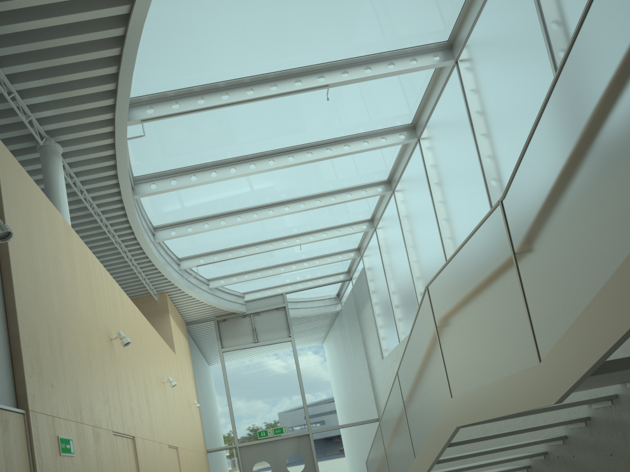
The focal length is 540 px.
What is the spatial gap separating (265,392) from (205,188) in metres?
6.71

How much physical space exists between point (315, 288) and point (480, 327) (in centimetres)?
1167

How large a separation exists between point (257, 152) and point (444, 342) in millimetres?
5168

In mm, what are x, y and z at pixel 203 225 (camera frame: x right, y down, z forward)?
(-2027, -167, 10261)

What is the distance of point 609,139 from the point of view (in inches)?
96.6

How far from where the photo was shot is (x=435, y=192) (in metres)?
8.76

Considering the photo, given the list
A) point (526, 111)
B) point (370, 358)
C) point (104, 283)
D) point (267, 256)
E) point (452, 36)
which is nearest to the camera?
point (526, 111)

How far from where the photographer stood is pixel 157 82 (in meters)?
6.89

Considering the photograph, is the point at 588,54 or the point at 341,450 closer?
the point at 588,54

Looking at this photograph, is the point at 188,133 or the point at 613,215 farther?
the point at 188,133

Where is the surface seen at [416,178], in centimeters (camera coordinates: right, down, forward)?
(167, -88, 957)

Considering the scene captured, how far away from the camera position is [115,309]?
6748 mm

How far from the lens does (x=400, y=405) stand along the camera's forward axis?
19.7 feet

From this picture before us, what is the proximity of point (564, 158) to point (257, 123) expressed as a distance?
19.1ft

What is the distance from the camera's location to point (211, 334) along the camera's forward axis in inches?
574

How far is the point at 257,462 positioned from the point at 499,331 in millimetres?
11433

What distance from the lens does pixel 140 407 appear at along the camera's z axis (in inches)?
269

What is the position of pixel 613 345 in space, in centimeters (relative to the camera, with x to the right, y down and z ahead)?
(134, 48, 239)

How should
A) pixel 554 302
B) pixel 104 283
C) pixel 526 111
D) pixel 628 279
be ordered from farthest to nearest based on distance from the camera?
pixel 104 283 > pixel 526 111 > pixel 554 302 > pixel 628 279

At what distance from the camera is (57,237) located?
5.15 m

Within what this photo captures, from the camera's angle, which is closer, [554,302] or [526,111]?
[554,302]

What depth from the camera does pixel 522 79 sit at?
6177 millimetres

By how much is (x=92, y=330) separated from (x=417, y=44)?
205 inches
